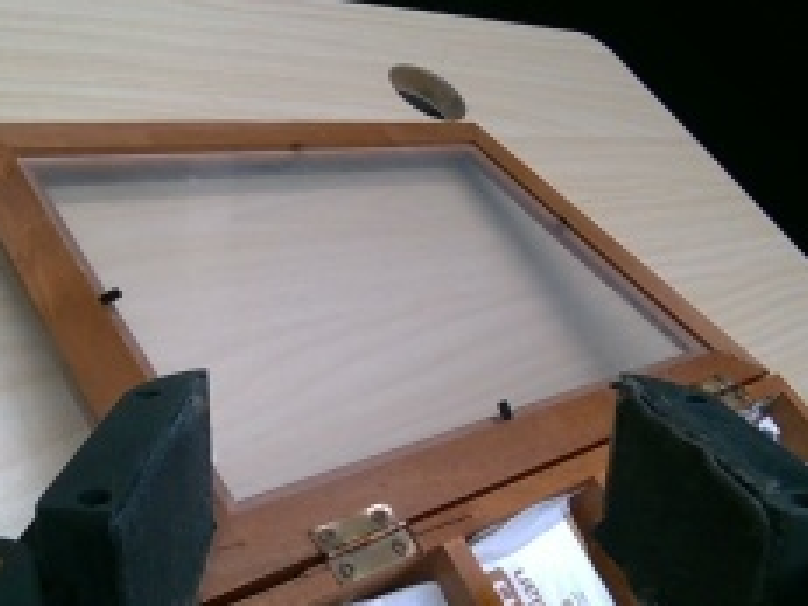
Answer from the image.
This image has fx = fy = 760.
- Grasp planning: width of the hinge @ (362, 541)?
(a) 5.4 cm (b) 1.4 cm (c) 2.8 cm
- b
- I want to know how far the hinge @ (362, 541) is from the camera.
(a) 27.1 cm (b) 18.1 cm (c) 61.1 cm (d) 40.7 cm
- b
